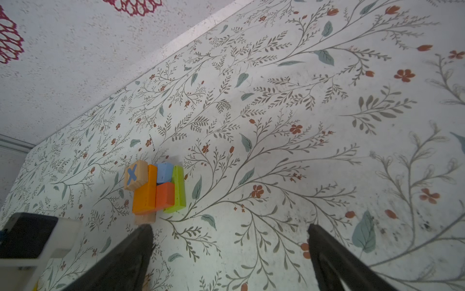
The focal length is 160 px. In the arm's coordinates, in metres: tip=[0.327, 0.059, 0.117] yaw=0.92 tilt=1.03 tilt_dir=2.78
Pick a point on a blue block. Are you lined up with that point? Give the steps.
Blue block: pixel (165, 167)
Spot straight below the gripper: (271, 234)
Offset right in the picture ≈ -0.140 m
Offset up in the picture ≈ 0.086 m
Picture right, in the arm's axes = (cos(yaw), sin(yaw)) = (cos(0.92), sin(0.92)) = (0.606, 0.796)
Picture up, in the arm's axes = (-sin(yaw), cos(yaw)) = (-0.796, 0.606)
Move = offset right · picture right + offset up · picture up = -0.140 · (0.606, 0.796) + 0.086 · (-0.796, 0.606) = (-0.153, -0.059) m
Target = tip + move = (0.327, 0.059) + (-0.153, -0.059) = (0.174, 0.000) m
Distance to move = √((-0.153)² + (-0.059)²) = 0.164 m
Lined up (within 0.02 m)? 0.164 ≥ 0.02, so no
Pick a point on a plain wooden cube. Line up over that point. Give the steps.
Plain wooden cube: pixel (141, 172)
Spot straight below the gripper: (271, 234)
Offset right in the picture ≈ -0.155 m
Offset up in the picture ≈ 0.073 m
Picture right, in the arm's axes = (cos(yaw), sin(yaw)) = (cos(0.92), sin(0.92)) = (0.606, 0.796)
Picture up, in the arm's axes = (-sin(yaw), cos(yaw)) = (-0.796, 0.606)
Move = offset right · picture right + offset up · picture up = -0.155 · (0.606, 0.796) + 0.073 · (-0.796, 0.606) = (-0.152, -0.079) m
Target = tip + move = (0.327, 0.059) + (-0.152, -0.079) = (0.175, -0.020) m
Distance to move = √((-0.152)² + (-0.079)²) = 0.171 m
Already lined up (within 0.02 m)? 0.171 ≥ 0.02, so no
